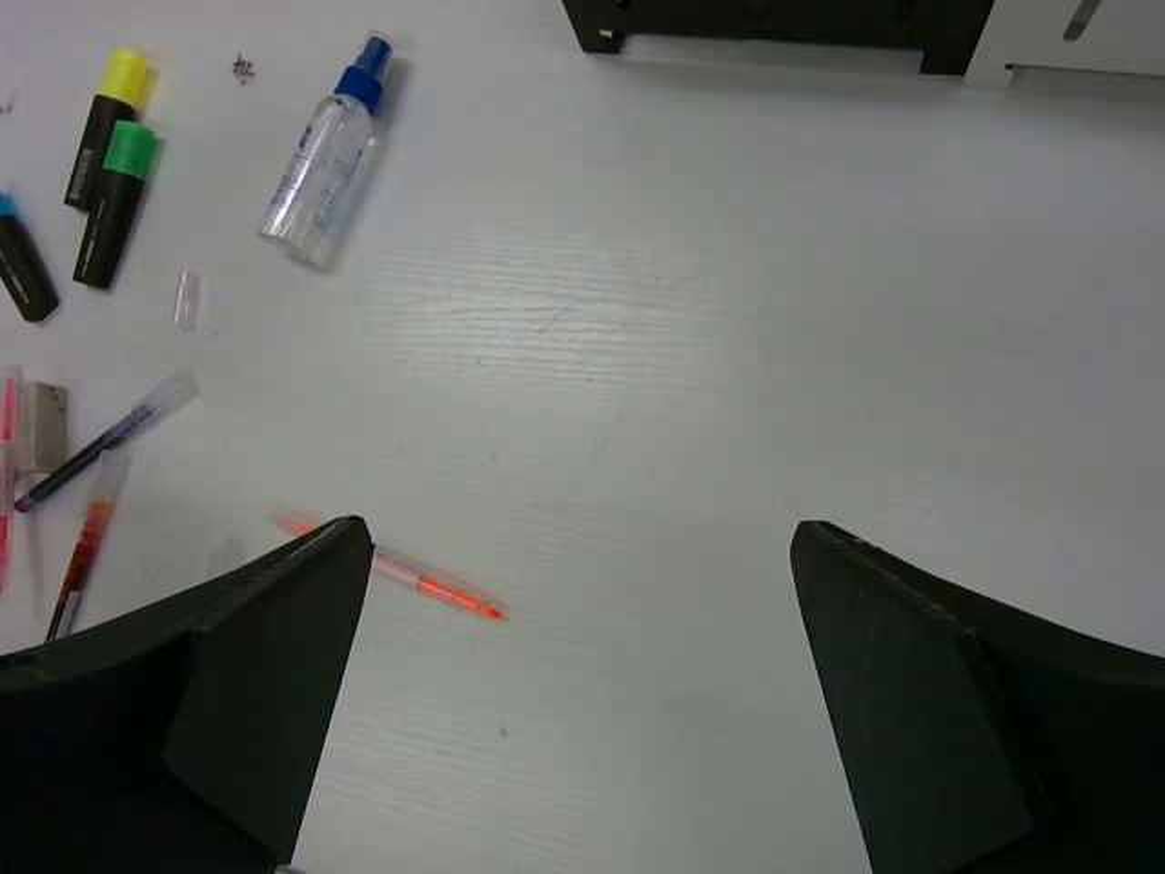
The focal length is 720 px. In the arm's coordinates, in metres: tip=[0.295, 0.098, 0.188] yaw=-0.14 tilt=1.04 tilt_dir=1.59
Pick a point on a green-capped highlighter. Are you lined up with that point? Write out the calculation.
Green-capped highlighter: at (122, 173)
Spot straight below the gripper: (689, 545)
Gap right in the picture ≈ -0.339 m
Gap up in the picture ≈ 0.229 m
Picture right, in the arm's axes = (cos(yaw), sin(yaw)) = (cos(-0.14), sin(-0.14)) = (0.990, -0.140)
Picture up, in the arm's axes = (-sin(yaw), cos(yaw)) = (0.140, 0.990)
Move = gap right · picture right + gap up · picture up = -0.339 · (0.990, -0.140) + 0.229 · (0.140, 0.990) = (-0.304, 0.274) m
New position = tip + move = (0.295, 0.098) + (-0.304, 0.274) = (-0.009, 0.372) m
Distance to move = √((-0.304)² + 0.274²) = 0.409 m
Lined up (within 0.02 m)? 0.409 ≥ 0.02, so no
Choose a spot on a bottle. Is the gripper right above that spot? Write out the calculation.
Bottle: at (314, 199)
Spot straight below the gripper: (689, 545)
Gap right in the picture ≈ -0.194 m
Gap up in the picture ≈ 0.186 m
Picture right, in the arm's axes = (cos(yaw), sin(yaw)) = (cos(-0.14), sin(-0.14)) = (0.990, -0.140)
Picture up, in the arm's axes = (-sin(yaw), cos(yaw)) = (0.140, 0.990)
Move = gap right · picture right + gap up · picture up = -0.194 · (0.990, -0.140) + 0.186 · (0.140, 0.990) = (-0.166, 0.211) m
New position = tip + move = (0.295, 0.098) + (-0.166, 0.211) = (0.129, 0.309) m
Distance to move = √((-0.166)² + 0.211²) = 0.268 m
Lined up (within 0.02 m)? 0.268 ≥ 0.02, so no
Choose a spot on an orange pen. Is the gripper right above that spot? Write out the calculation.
Orange pen: at (390, 565)
Spot straight below the gripper: (689, 545)
Gap right in the picture ≈ -0.150 m
Gap up in the picture ≈ -0.009 m
Picture right, in the arm's axes = (cos(yaw), sin(yaw)) = (cos(-0.14), sin(-0.14)) = (0.990, -0.140)
Picture up, in the arm's axes = (-sin(yaw), cos(yaw)) = (0.140, 0.990)
Move = gap right · picture right + gap up · picture up = -0.150 · (0.990, -0.140) + (-0.009) · (0.140, 0.990) = (-0.150, 0.012) m
New position = tip + move = (0.295, 0.098) + (-0.150, 0.012) = (0.145, 0.110) m
Distance to move = √((-0.150)² + 0.012²) = 0.150 m
Lined up (within 0.02 m)? 0.150 ≥ 0.02, so no
